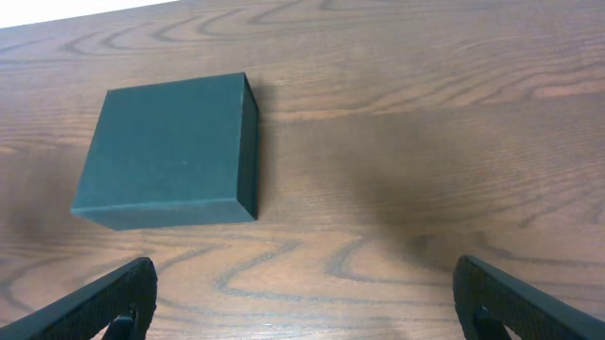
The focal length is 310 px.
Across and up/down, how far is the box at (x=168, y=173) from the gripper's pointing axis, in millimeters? left 152 mm, down 80 mm
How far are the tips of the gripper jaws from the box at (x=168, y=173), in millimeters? 299 mm
